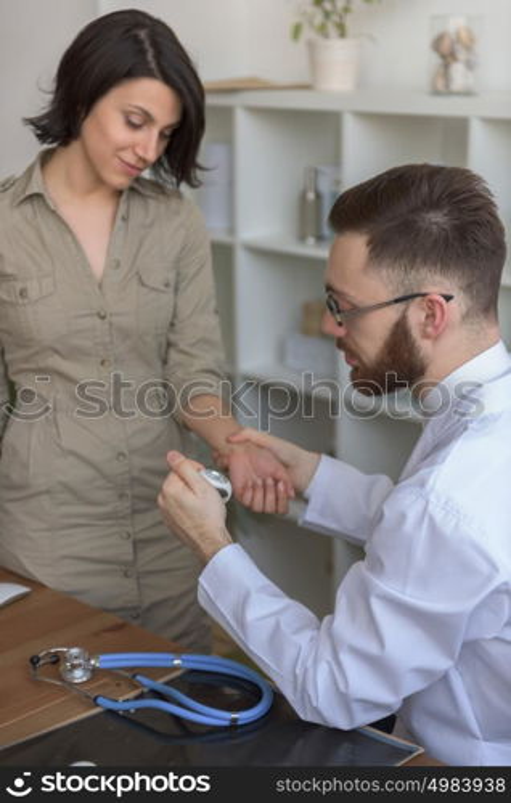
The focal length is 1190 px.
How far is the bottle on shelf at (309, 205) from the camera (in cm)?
338.7
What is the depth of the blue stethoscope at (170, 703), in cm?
173.0
